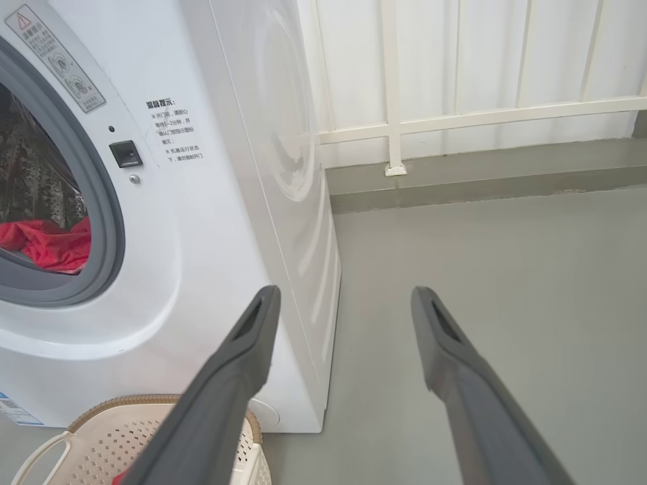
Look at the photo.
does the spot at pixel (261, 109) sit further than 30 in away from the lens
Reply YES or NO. NO.
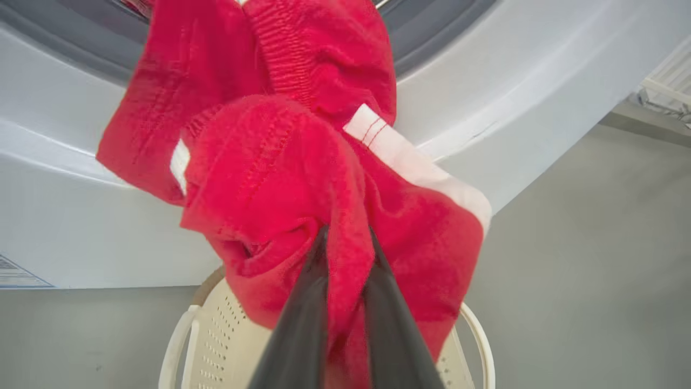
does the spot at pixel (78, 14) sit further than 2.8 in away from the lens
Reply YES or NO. YES.
